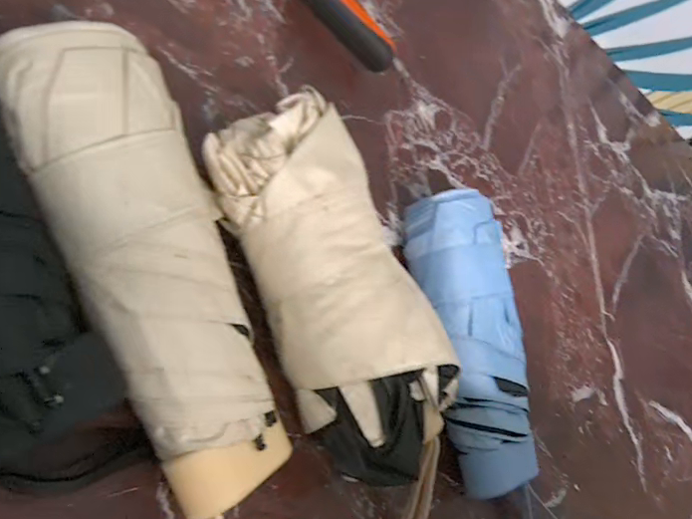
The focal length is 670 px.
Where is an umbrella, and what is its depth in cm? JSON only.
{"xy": [95, 122], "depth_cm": 21.7}
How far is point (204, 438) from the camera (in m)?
0.236
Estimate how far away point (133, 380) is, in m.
0.228
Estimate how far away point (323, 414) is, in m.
0.279
